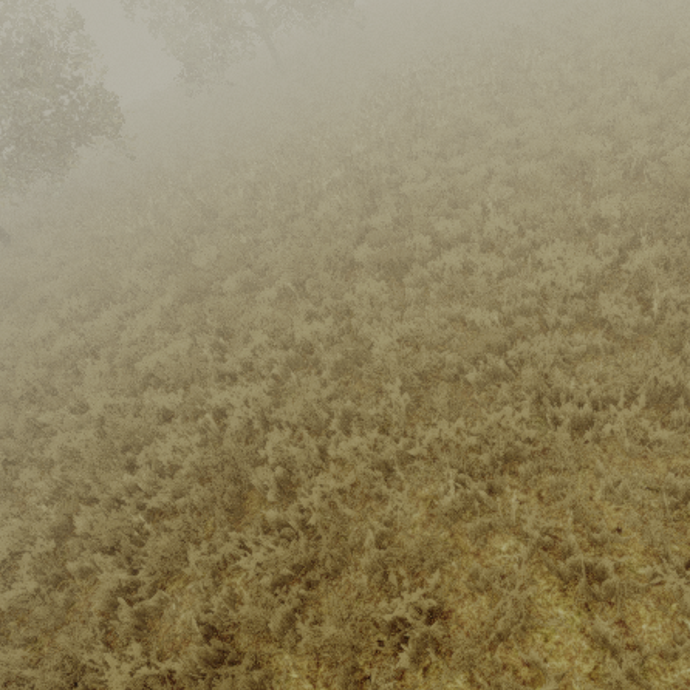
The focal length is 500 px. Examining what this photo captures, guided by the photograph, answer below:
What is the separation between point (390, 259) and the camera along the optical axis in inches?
334

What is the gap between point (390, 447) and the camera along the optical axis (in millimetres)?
5263

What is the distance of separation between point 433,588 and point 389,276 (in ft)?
18.2

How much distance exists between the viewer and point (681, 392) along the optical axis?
15.6 feet

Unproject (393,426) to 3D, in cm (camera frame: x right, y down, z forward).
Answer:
(62, 100, 602)

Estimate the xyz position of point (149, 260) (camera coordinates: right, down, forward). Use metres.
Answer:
(-4.57, -1.97, 12.14)

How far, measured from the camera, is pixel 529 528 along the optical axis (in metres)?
4.26

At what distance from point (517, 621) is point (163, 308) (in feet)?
29.0

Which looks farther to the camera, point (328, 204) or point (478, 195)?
point (328, 204)

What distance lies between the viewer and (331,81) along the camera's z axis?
1962cm

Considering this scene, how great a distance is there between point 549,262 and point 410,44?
49.4 feet

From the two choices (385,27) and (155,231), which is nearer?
(155,231)

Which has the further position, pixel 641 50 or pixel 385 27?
pixel 385 27

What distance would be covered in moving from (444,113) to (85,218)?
11.0 metres

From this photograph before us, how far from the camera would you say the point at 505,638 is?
3.85 metres

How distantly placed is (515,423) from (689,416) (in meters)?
1.63

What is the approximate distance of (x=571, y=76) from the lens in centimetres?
1069

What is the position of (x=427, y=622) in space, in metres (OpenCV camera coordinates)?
(0.73, 2.40, 4.14)

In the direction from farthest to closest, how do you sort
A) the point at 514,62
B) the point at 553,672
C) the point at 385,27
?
the point at 385,27 > the point at 514,62 > the point at 553,672

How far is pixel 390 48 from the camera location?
63.4 feet

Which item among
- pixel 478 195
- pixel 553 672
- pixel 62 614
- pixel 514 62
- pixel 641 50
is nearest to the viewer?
pixel 553 672

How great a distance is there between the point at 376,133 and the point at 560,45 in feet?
18.1

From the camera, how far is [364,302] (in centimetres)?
749
